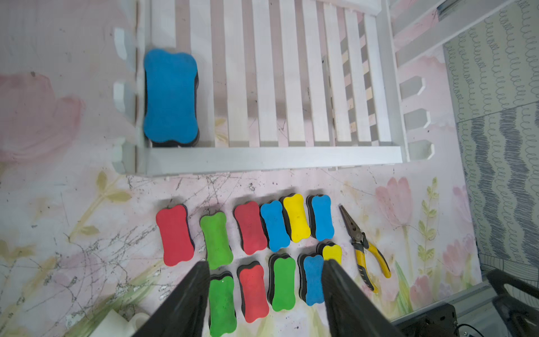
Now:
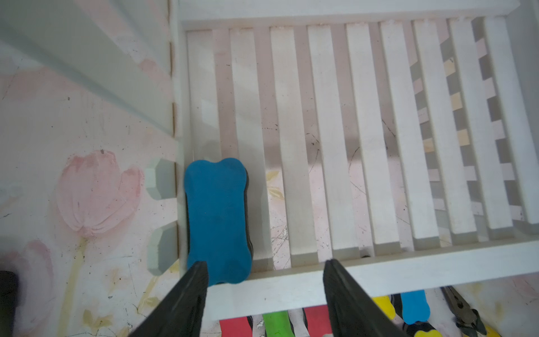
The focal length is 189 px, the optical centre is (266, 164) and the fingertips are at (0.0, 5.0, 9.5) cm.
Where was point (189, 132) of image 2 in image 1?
[149, 30]
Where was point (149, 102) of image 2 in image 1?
out of view
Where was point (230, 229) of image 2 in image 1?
[182, 103]
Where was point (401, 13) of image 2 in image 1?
out of view
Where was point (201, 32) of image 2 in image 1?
out of view
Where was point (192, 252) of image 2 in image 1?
[149, 114]
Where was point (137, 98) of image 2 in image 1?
out of view
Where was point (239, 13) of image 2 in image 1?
out of view
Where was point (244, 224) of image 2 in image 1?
[193, 103]
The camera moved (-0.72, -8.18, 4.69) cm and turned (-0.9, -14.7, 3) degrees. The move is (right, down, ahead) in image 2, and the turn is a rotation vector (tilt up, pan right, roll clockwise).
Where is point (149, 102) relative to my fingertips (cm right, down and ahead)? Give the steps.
Same point in image 1: out of view, so can't triangulate
Depth ≈ 9.5 cm
Right of the camera ≈ -5.8 cm
Down from the camera ≈ -2.9 cm
Offset = (right, down, depth) - fingertips = (-5.8, -2.9, 9.5) - (0.0, 5.0, 9.5) = (-5.8, -7.9, 0.0) cm
Would the fingertips close on that exact spot? no
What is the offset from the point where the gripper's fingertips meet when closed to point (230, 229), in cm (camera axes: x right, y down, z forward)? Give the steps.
Same point in image 1: (182, 103)
Lens distortion: small
Corrected for the turn = (182, 103) rotated by (0.9, 14.7, -3) degrees = (232, 107)
Disparity in y = 107 - 229 = -122 px
Pixels from centre = 107 - 164 = -57 px
Depth = (focal length * move down - pixels from centre * move ahead) / disparity = (189 * (-8.18) - (-57) * 4.69) / (-122) = (-1546.02 - (-267.33)) / (-122) = -1278.69 / (-122) = 10.5 cm
Right of the camera ≈ -2.0 cm
Down from the camera ≈ 3.4 cm
Offset = (right, down, depth) - fingertips = (-2.0, 3.4, 10.5) - (0.0, 5.0, 9.5) = (-2.0, -1.6, 1.0) cm
Would the fingertips close on that exact spot? no
